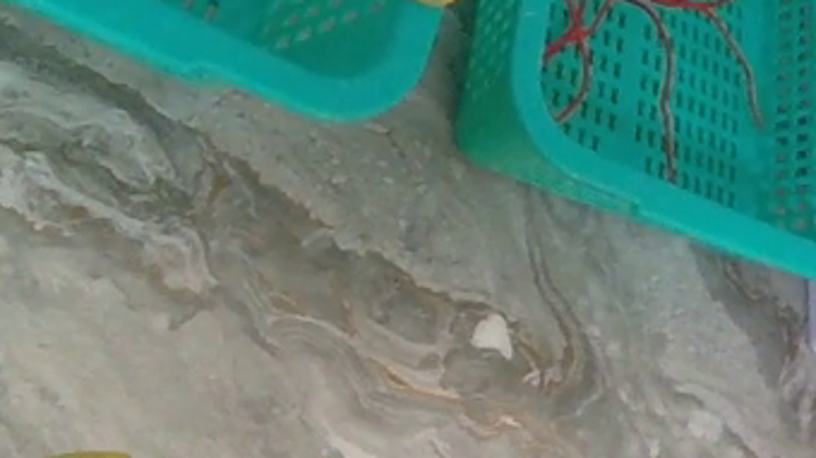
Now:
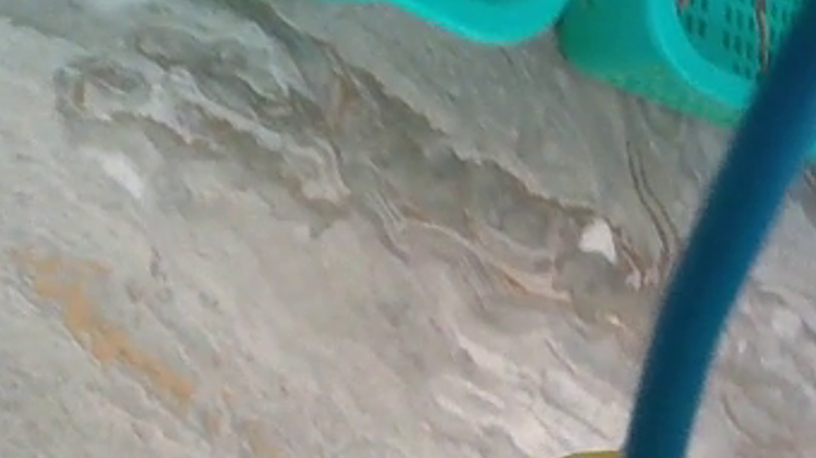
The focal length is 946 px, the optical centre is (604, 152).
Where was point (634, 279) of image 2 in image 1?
[533, 377]
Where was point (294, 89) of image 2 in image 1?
[160, 177]
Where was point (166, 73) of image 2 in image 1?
[20, 158]
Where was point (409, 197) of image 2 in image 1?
[282, 289]
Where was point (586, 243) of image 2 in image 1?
[479, 338]
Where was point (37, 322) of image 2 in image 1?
out of view
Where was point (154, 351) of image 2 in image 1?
out of view
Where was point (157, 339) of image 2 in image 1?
out of view
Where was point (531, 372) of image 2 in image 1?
out of view
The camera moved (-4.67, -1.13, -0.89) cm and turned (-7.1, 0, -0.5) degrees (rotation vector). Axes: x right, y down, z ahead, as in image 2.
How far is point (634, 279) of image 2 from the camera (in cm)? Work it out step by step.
Same point in image 1: (533, 377)
Lens distortion: small
With the camera's turn undone = (533, 377) rotated by (7.1, 0, 0.5) degrees = (533, 255)
Parallax in x = 533 - 634 = -101 px
Pixels from centre = 533 - 604 = -71 px
Depth = (focal length * move right - pixels from centre * move ahead) / parallax = (946 * (-4.67) - (-71) * (-0.89)) / (-101) = (-4417.82 - 63.19) / (-101) = -4481.01 / (-101) = 44.4 cm
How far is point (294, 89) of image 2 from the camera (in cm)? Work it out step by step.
Same point in image 1: (160, 177)
Lens distortion: small
With the camera's turn undone = (160, 177) rotated by (7.1, 0, 0.5) degrees = (158, 56)
Parallax in x = 158 - 294 = -136 px
Pixels from centre = 158 - 604 = -446 px
Depth = (focal length * move right - pixels from centre * move ahead) / parallax = (946 * (-4.67) - (-446) * (-0.89)) / (-136) = (-4417.82 - 396.94) / (-136) = -4814.76 / (-136) = 35.4 cm
